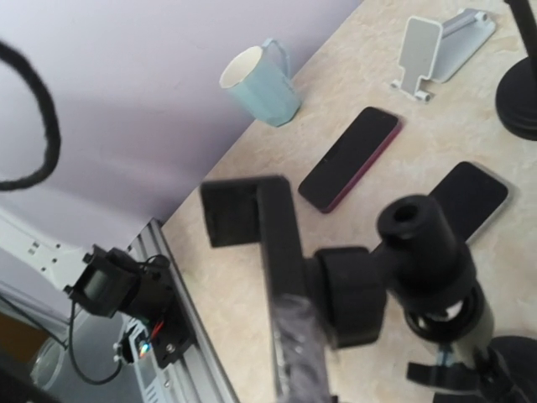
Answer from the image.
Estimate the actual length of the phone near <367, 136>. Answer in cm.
14.6
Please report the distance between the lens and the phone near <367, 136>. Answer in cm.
51.4
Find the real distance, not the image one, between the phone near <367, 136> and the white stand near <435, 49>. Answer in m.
0.130
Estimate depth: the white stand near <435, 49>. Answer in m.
0.458
